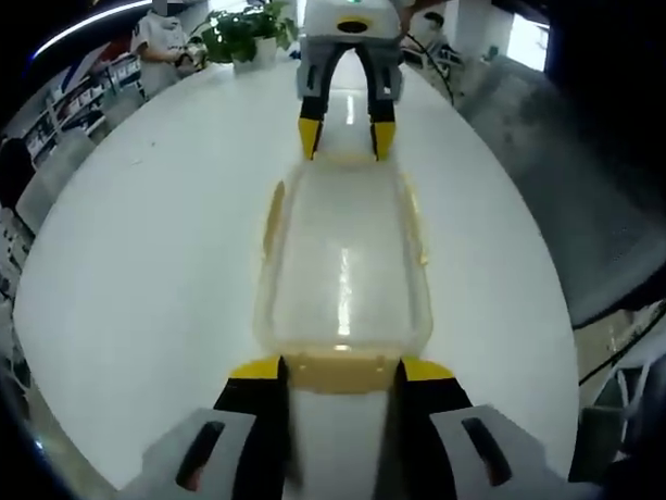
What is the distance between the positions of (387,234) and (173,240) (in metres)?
0.190

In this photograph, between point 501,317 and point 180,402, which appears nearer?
point 180,402

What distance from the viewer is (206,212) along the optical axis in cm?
19.3

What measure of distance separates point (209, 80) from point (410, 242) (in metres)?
0.925

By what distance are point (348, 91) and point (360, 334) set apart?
16.71 inches

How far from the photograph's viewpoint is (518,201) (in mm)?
201

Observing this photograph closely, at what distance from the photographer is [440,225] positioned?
0.588 ft

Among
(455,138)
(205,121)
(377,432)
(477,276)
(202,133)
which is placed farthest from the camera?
(205,121)

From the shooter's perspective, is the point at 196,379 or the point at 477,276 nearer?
the point at 196,379

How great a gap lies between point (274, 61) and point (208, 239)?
2.640 ft

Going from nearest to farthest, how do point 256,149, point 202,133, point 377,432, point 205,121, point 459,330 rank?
point 377,432 → point 459,330 → point 256,149 → point 202,133 → point 205,121

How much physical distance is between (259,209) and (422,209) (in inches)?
5.60

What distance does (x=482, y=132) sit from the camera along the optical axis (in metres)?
0.329

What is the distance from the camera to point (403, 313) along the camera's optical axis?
0.137 m

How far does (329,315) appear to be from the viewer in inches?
5.44

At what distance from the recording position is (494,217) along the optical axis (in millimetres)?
186

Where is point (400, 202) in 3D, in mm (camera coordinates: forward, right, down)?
(190, 58, -41)

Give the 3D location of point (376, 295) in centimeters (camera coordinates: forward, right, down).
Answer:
(14.5, 2.8, 2.9)

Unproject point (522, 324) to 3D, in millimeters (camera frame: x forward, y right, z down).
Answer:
(127, 147, 58)

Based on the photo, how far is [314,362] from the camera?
0.106 metres

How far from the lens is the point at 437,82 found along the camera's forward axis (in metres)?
2.479

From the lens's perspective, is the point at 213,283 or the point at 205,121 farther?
the point at 205,121

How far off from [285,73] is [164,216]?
0.550 metres
